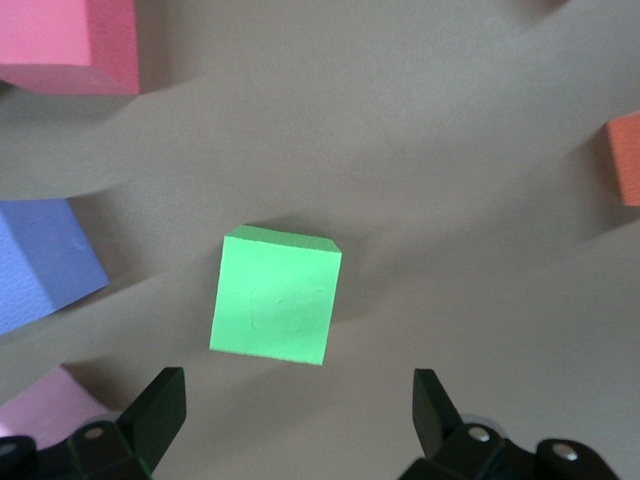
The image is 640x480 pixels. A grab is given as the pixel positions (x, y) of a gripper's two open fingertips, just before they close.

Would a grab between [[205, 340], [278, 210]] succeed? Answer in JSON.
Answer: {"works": true}

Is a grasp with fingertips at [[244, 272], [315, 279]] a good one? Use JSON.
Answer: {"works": false, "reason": "too_narrow"}

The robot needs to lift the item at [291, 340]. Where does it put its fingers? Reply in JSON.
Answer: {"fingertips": [[207, 276], [346, 297]]}

